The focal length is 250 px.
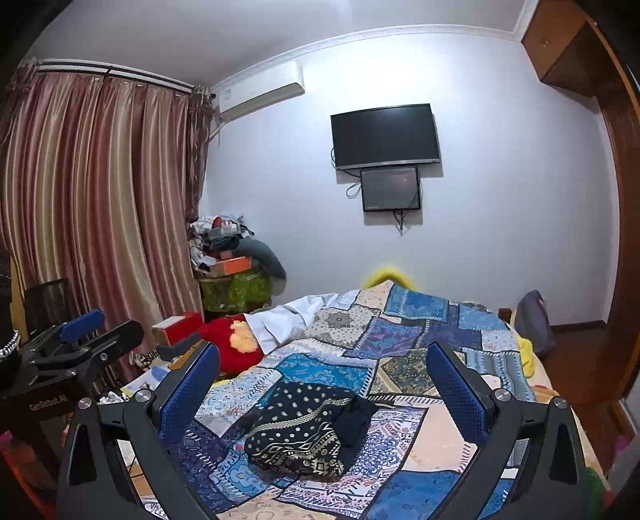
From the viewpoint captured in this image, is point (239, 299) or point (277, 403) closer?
point (277, 403)

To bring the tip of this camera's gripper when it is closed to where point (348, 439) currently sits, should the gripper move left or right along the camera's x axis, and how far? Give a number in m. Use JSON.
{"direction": "right", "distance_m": 0.046}

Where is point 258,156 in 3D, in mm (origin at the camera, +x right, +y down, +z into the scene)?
(-570, -1010, 1973)

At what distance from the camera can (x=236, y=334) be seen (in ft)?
2.690

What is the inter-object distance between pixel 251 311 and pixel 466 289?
1.657 meters

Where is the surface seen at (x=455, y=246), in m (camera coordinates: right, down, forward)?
(0.949, -0.169, 1.560)

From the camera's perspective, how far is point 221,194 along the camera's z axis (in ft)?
7.180

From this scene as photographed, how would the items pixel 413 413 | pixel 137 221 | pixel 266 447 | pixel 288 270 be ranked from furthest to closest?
pixel 288 270, pixel 137 221, pixel 413 413, pixel 266 447

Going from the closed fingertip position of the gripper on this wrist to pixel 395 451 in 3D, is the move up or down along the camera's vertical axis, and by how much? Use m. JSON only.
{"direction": "down", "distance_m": 0.297}

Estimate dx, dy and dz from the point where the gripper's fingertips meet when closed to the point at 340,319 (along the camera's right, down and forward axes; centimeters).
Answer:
(6.8, 15.3, 81.0)

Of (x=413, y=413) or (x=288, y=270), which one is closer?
(x=413, y=413)

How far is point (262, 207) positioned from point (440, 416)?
2010 millimetres

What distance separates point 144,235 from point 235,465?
72.02 inches

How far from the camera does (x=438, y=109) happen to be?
1.366 metres

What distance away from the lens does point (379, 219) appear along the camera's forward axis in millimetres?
1734

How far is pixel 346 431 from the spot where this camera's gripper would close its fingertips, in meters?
0.368

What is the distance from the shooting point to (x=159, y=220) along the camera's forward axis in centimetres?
164.9

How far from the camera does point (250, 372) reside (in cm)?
64.0

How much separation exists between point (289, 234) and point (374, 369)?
5.104 ft

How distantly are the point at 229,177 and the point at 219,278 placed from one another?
1.025 m

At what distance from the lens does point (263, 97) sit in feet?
5.670

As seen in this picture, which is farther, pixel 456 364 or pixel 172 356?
pixel 172 356

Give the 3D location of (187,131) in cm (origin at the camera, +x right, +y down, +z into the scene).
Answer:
(-130.9, -135.5, 185.1)

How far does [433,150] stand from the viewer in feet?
4.645

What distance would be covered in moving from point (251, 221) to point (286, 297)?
75.4 centimetres

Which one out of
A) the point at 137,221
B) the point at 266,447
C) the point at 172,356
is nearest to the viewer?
the point at 266,447

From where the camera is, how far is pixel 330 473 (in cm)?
29.5
